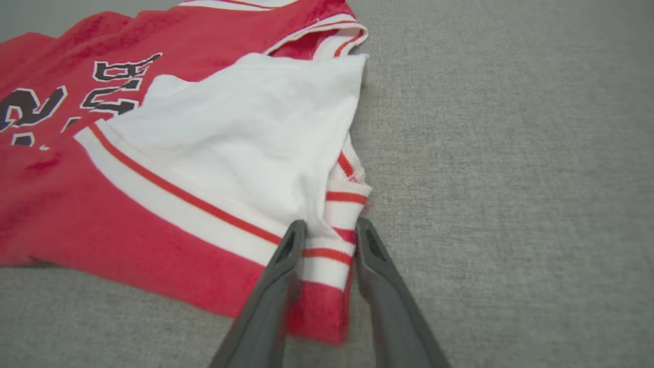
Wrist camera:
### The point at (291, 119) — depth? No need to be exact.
12 centimeters.

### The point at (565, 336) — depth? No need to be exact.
7 centimeters.

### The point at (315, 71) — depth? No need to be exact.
12 centimeters.

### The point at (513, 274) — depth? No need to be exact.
8 centimeters.

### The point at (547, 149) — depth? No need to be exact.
11 centimeters.

